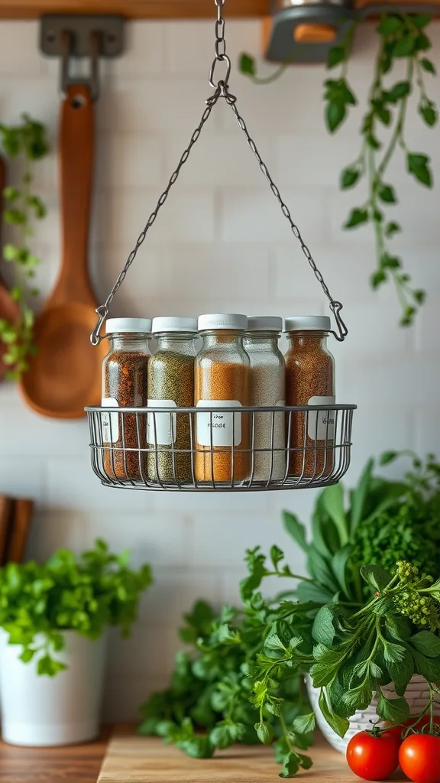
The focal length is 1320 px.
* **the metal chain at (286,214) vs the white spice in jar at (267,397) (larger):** The metal chain
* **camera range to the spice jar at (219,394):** 84.7 cm
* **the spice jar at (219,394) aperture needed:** 3.4 cm
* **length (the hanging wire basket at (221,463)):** 16.8 cm
